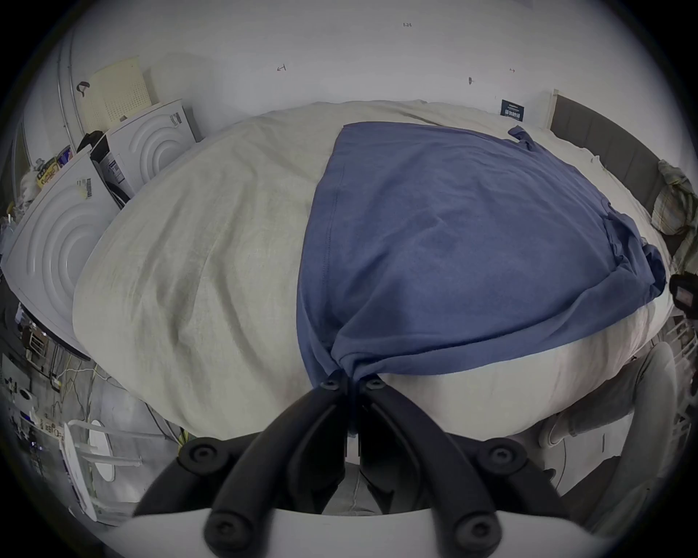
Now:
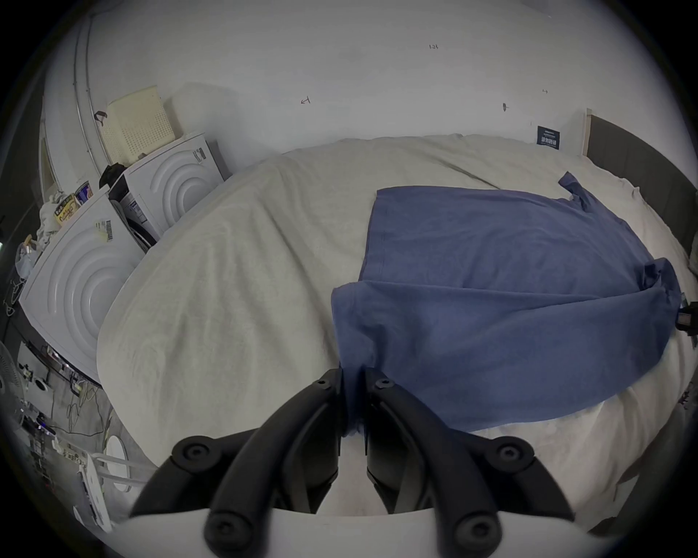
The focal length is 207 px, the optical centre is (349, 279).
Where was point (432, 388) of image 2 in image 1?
[388, 207]
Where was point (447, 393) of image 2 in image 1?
[401, 210]
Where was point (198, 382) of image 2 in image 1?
[181, 249]
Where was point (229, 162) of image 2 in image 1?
[203, 128]
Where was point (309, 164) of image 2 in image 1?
[284, 118]
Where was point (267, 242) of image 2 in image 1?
[249, 158]
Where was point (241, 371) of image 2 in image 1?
[225, 225]
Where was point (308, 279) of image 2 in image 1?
[286, 168]
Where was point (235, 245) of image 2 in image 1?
[219, 167]
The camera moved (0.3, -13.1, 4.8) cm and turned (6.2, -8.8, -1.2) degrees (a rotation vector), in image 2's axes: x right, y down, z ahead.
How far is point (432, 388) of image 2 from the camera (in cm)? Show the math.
Same point in image 1: (388, 207)
Lens distortion: too large to triangulate
Estimated depth ≈ 13.6 cm
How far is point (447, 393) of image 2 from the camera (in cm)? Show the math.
Same point in image 1: (401, 210)
Lens distortion: too large to triangulate
Estimated depth ≈ 13.1 cm
